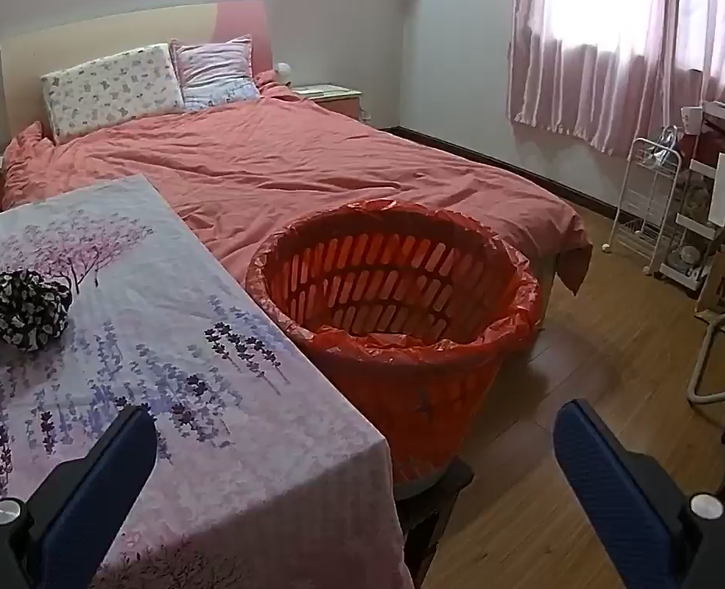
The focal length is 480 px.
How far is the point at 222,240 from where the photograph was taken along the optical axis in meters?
1.012

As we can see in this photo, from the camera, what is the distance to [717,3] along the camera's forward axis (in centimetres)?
139.0

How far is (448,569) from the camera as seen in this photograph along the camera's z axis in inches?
33.81

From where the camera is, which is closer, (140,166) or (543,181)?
(140,166)

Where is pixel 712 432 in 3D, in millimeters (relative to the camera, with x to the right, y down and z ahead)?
(1024, 419, 1093)

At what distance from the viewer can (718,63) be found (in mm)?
1516

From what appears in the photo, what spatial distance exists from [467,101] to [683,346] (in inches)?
81.48

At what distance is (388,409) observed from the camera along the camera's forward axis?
1.225 ft

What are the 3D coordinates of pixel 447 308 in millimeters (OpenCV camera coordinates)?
(104, 17, 583)

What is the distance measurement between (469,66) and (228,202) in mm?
2207

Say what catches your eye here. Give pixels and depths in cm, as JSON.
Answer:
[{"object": "black flowered cloth", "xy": [32, 306], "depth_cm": 30.6}, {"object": "salmon cover", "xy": [297, 170], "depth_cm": 141.7}, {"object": "white rack", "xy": [647, 201], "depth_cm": 209.0}, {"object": "orange bin", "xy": [398, 302], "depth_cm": 61.0}]

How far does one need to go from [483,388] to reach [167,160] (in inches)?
56.94

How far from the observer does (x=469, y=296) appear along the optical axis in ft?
1.790

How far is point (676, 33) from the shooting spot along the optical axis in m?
1.603

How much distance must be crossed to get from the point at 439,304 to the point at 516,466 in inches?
27.53

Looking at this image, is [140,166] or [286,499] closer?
[286,499]

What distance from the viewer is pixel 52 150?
63.69 inches
